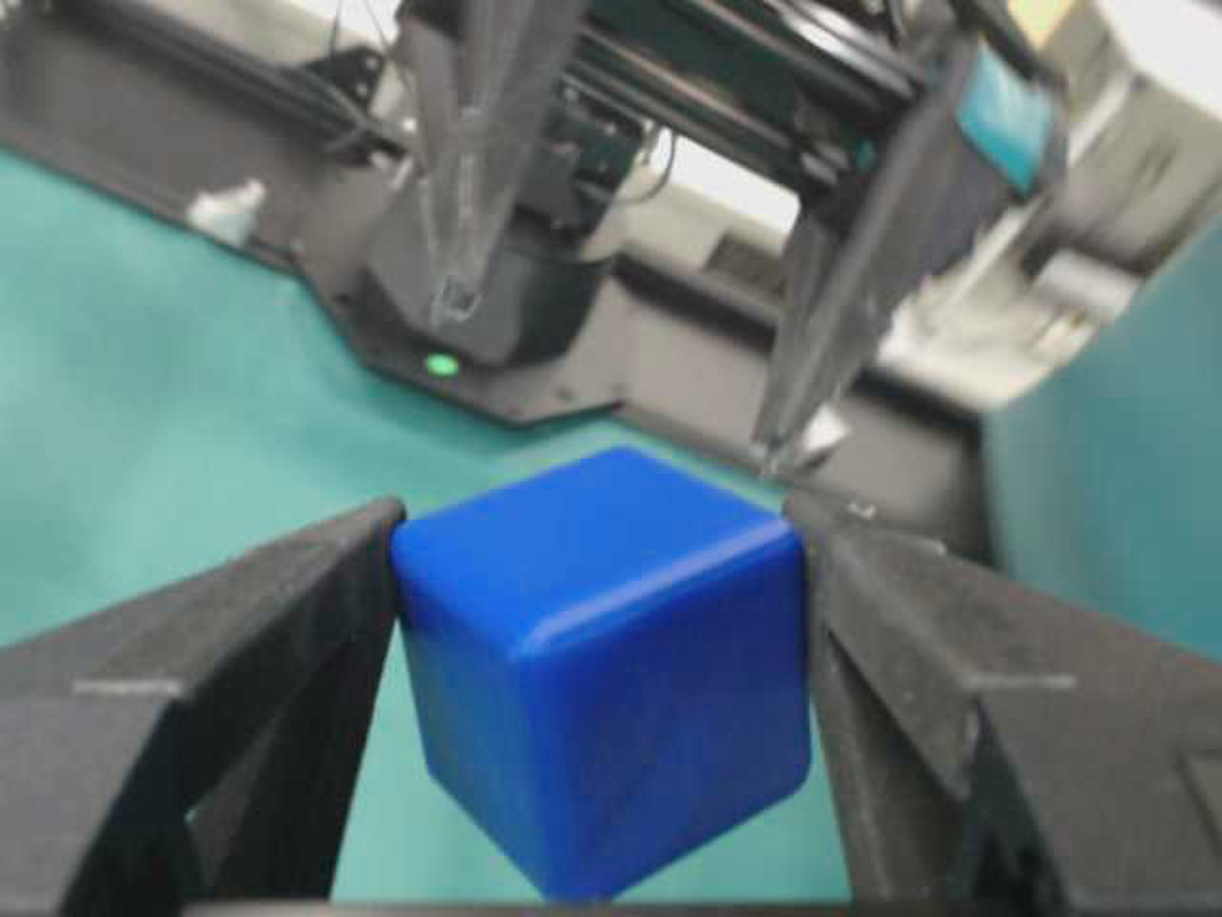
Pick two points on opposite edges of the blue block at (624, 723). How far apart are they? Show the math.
True size ≈ 5.5 cm
Endpoints: (580, 459), (650, 876)
Size in the image = sqrt((650 - 580)^2 + (876 - 459)^2) = 423 px
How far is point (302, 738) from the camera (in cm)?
12.7
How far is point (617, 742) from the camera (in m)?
0.138
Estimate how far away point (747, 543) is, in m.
0.141
